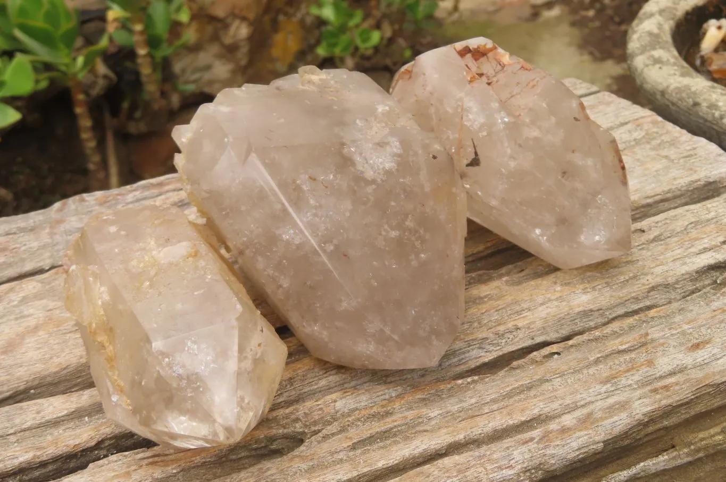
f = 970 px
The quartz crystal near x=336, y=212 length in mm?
134
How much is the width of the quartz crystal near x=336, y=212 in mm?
92
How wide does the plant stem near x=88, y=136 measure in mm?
8
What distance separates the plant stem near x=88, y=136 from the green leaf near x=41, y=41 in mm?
81
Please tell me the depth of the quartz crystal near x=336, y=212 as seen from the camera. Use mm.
381
